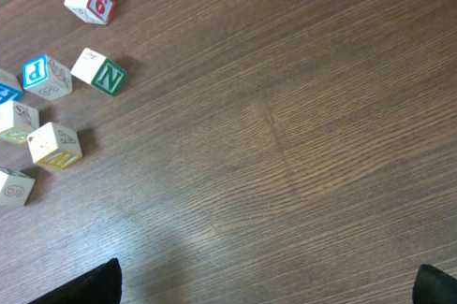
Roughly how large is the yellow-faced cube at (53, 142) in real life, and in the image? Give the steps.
Real size: about 4.5 cm
Edge pixels: (48, 124), (60, 169)
Apparent size = sqrt((60 - 48)^2 + (169 - 124)^2) = 47 px
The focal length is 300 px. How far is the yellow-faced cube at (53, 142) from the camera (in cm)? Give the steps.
Distance = focal length * real size / apparent size = 300 * 4.5 / 47 = 28.7 cm
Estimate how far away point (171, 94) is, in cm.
29.2
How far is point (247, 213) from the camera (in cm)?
24.8
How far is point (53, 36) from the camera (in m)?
0.35
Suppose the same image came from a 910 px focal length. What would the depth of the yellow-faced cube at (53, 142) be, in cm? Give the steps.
Distance = focal length * real size / apparent size = 910 * 4.5 / 47 = 87.1 cm
